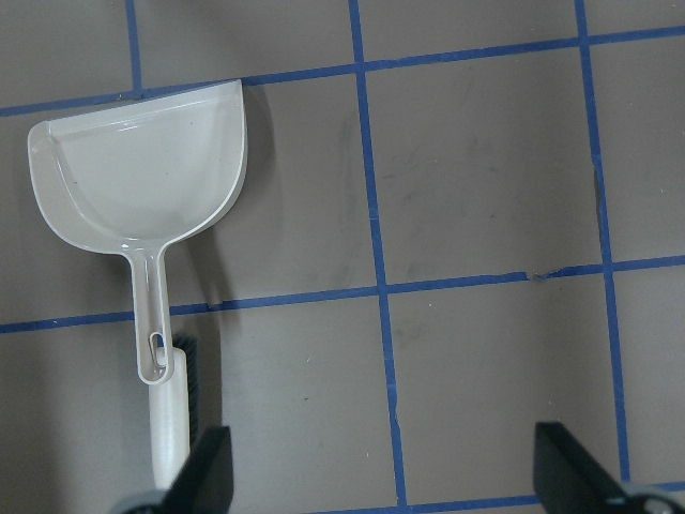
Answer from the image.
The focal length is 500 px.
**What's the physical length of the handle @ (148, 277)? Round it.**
12 centimetres

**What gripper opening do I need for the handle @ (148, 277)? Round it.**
3 centimetres

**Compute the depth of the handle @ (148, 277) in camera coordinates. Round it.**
47 centimetres

